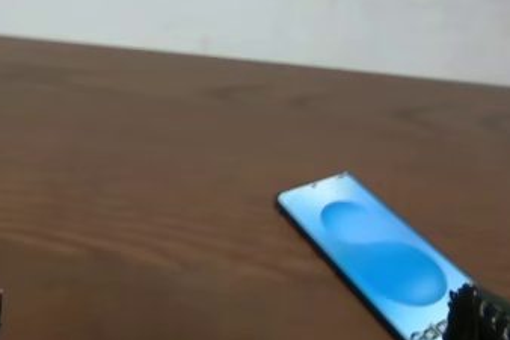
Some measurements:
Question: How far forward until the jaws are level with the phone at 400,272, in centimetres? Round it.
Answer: Roughly 18 centimetres

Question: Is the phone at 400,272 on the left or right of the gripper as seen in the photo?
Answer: Right

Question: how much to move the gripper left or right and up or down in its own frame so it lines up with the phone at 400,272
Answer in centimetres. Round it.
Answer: 12 centimetres to the right and 15 centimetres down

